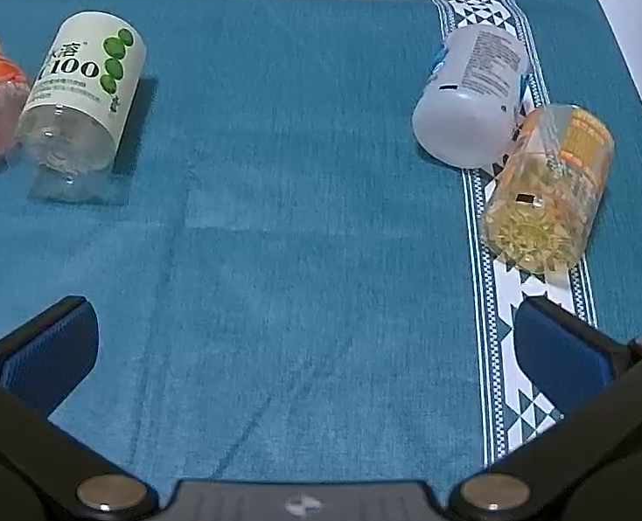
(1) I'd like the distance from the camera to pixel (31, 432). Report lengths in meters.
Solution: 0.070 meters
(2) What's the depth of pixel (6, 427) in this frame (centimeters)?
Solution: 7.0 centimeters
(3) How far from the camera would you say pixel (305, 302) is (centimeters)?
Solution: 35.1 centimeters
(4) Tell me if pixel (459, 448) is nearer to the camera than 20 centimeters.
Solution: no
